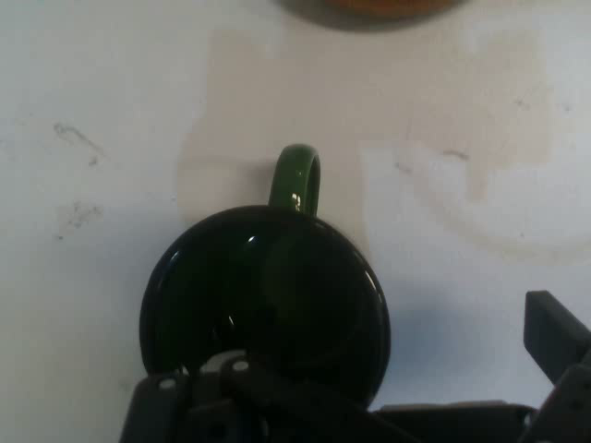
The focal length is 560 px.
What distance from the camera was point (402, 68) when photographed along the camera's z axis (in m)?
0.256

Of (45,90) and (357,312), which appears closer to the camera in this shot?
(357,312)

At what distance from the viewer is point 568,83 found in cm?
24.7

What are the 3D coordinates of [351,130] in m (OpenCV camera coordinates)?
(0.026, -0.042, 0.261)

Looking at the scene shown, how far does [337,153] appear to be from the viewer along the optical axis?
26.3 centimetres

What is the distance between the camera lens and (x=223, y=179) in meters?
0.271

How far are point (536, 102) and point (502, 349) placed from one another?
0.113 m

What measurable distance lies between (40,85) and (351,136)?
6.16 inches

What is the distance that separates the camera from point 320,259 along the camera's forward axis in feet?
0.673

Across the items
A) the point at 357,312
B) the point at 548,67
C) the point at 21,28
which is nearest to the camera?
the point at 357,312

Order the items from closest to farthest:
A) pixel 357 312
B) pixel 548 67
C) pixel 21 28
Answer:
pixel 357 312
pixel 548 67
pixel 21 28

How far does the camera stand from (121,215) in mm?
280

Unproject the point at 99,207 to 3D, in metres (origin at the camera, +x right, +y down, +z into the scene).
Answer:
(-0.099, -0.007, 0.281)

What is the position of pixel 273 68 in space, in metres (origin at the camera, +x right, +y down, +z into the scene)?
(-0.011, -0.072, 0.264)

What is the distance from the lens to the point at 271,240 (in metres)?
0.210

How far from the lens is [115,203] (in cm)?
27.9

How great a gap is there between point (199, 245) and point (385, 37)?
0.131 m

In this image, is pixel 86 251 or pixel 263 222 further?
pixel 86 251

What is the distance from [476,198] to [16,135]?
227mm

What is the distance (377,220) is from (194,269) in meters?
0.095

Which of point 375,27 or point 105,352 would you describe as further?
point 105,352

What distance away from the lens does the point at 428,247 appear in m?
0.261

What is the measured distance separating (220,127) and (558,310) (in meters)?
0.171
